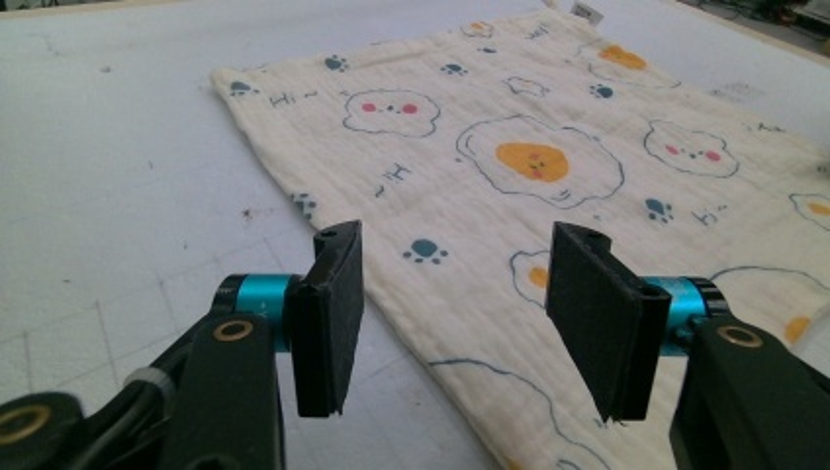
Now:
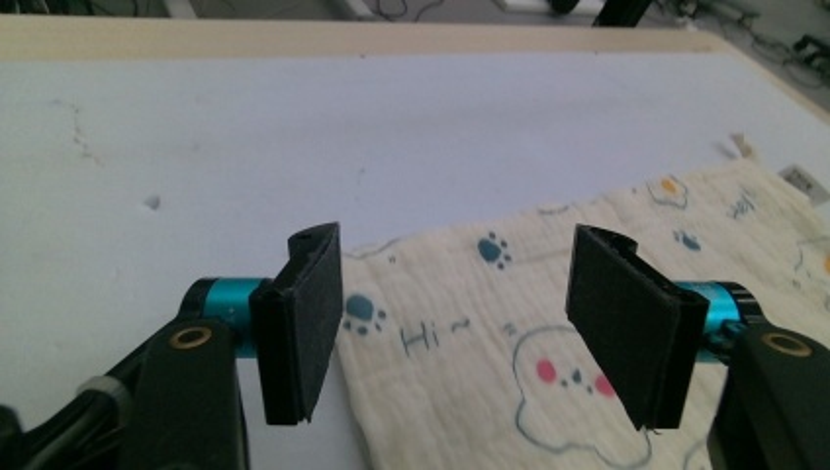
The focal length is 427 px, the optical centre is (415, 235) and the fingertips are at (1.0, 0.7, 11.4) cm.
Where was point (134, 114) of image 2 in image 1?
[86, 35]
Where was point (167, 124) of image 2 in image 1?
[110, 38]
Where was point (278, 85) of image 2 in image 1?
[184, 13]
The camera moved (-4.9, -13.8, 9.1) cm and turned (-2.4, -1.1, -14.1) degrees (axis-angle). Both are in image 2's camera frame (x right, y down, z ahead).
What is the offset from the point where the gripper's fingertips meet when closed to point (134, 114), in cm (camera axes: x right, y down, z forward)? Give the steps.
In image 1: (86, 35)
Lens distortion: small
Without the rotation = (86, 35) rotated by (2.4, 1.1, 14.1) degrees = (152, -59)
Parallax in y = -59 - 114 = -173 px
Pixels from centre = -59 - 235 = -294 px
Depth = (focal length * move down - pixels from centre * move ahead) / parallax = (427 * (-13.8) - (-294) * 9.1) / (-173) = (-5892.6 - (-2675.4)) / (-173) = -3217.2 / (-173) = 18.6 cm
Right of the camera ~ -12.4 cm
Down from the camera ~ -5.3 cm
Offset = (right, down, depth) - fingertips = (-12.4, -5.3, 18.6) - (1.0, 0.7, 11.4) = (-13.4, -6.0, 7.2) cm
Between the fingers? no
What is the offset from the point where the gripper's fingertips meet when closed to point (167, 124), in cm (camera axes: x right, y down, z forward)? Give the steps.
In image 1: (110, 38)
Lens distortion: small
Without the rotation = (110, 38) rotated by (2.4, 1.1, 14.1) degrees = (175, -50)
Parallax in y = -50 - 124 = -174 px
Pixels from centre = -50 - 235 = -285 px
Depth = (focal length * move down - pixels from centre * move ahead) / parallax = (427 * (-13.8) - (-285) * 9.1) / (-174) = (-5892.6 - (-2593.5)) / (-174) = -3299.1 / (-174) = 19.0 cm
Right of the camera ~ -11.2 cm
Down from the camera ~ -5.0 cm
Offset = (right, down, depth) - fingertips = (-11.2, -5.0, 19.0) - (1.0, 0.7, 11.4) = (-12.2, -5.7, 7.6) cm
Between the fingers? no
